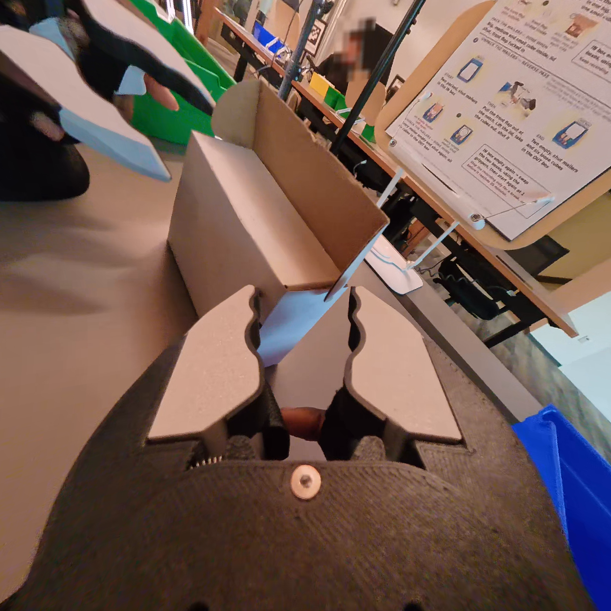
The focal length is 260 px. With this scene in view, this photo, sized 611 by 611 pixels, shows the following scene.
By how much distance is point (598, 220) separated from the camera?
4.04 m

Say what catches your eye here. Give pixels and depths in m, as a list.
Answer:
- green bin (165, 122): 0.339 m
- blue bin (582, 495): 0.226 m

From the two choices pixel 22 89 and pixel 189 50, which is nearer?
pixel 22 89

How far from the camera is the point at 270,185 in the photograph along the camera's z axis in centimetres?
18.9

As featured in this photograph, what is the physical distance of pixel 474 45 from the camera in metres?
0.39

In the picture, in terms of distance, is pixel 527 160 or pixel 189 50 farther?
pixel 189 50

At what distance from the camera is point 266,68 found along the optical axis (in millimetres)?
2102

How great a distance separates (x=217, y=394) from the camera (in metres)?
0.07

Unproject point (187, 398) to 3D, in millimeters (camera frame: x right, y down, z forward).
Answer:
(-32, 25, 70)

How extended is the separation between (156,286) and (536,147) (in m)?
0.51

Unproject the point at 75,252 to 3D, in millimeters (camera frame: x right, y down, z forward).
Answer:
(-173, -40, 193)

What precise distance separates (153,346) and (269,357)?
82 mm

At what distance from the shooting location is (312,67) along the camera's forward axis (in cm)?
246.0

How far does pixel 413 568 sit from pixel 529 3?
638mm

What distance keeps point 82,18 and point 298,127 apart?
5.77 inches

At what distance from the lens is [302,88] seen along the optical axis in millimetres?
1861

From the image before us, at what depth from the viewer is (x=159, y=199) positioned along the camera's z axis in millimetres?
280

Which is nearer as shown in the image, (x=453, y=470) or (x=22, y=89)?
(x=453, y=470)
